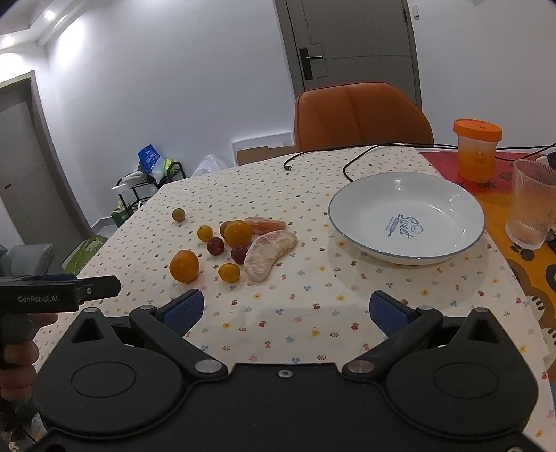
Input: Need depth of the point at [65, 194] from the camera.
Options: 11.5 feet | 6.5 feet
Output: 6.5 feet
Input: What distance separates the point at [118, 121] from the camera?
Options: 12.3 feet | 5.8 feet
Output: 5.8 feet
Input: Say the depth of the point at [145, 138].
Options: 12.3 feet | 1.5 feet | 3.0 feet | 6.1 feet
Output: 6.1 feet
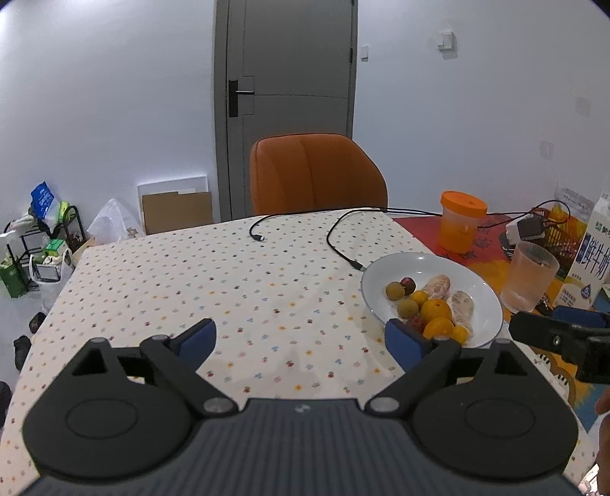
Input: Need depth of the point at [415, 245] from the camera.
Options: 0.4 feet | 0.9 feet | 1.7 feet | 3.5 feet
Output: 1.7 feet
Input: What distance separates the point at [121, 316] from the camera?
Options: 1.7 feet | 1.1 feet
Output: 1.1 feet
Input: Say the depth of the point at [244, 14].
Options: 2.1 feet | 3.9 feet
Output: 3.9 feet
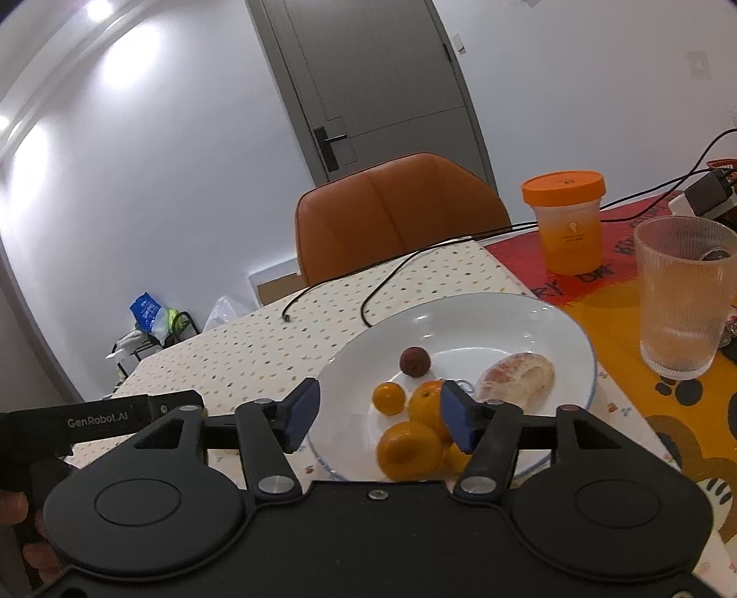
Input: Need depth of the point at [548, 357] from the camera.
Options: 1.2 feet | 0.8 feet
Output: 0.8 feet
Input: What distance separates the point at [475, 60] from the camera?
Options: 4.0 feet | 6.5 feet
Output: 4.0 feet
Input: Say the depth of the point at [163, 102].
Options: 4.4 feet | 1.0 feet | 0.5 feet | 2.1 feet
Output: 4.4 feet
